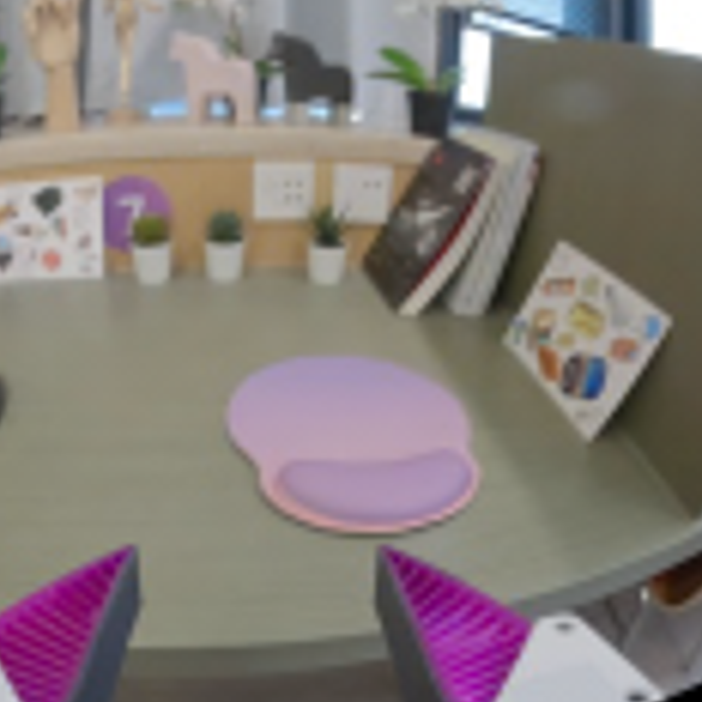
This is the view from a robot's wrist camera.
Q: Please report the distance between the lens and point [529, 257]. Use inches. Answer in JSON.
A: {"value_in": 27.4}
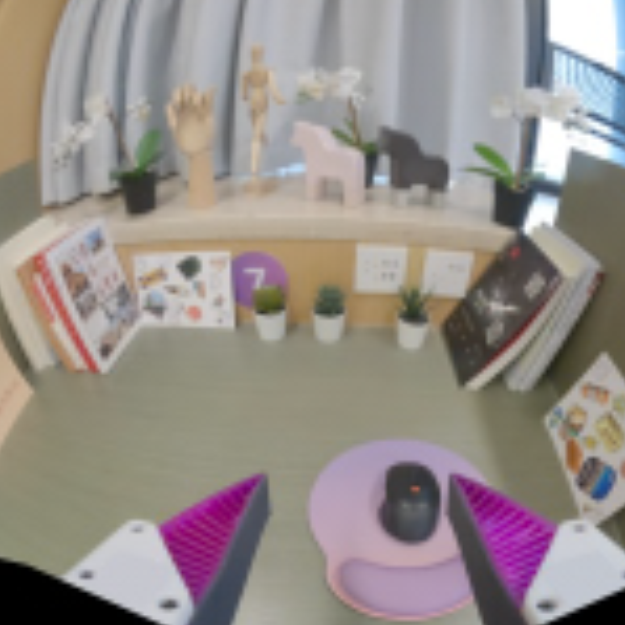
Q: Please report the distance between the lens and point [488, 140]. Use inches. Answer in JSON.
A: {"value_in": 32.2}
